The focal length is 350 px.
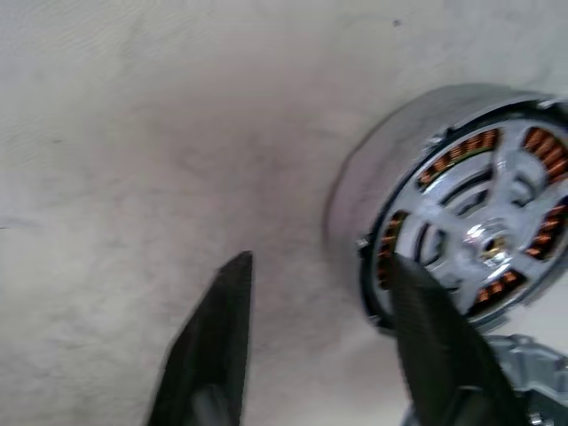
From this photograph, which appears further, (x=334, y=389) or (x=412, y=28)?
(x=334, y=389)

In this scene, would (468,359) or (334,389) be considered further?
(334,389)

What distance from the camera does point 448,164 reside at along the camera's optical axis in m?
0.10

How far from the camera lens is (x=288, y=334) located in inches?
5.58

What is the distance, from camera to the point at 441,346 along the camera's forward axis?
0.07 meters

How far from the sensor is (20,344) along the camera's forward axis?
4.47 inches

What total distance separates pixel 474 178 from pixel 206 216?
3.33 inches

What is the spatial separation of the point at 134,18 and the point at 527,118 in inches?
4.42

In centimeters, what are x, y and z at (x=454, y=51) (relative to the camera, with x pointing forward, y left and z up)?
(10.9, -5.5, 5.1)

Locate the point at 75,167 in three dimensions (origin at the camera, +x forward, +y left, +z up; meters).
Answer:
(0.097, 0.057, 0.012)

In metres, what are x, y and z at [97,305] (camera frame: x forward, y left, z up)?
(0.116, 0.061, -0.031)

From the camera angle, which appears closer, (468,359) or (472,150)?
(468,359)

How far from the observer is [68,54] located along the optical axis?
0.09 metres

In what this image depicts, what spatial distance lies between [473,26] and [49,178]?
0.13m

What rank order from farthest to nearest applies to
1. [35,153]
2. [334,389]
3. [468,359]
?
1. [334,389]
2. [35,153]
3. [468,359]

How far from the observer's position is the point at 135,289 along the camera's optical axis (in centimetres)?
11.7

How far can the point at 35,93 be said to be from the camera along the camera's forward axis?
87mm

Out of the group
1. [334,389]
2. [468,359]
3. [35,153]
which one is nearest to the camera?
[468,359]

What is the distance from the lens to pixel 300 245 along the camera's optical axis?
125mm

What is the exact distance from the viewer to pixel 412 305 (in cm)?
7.9

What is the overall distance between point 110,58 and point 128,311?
0.262ft

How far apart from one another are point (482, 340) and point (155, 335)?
105mm

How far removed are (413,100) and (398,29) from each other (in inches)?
0.86
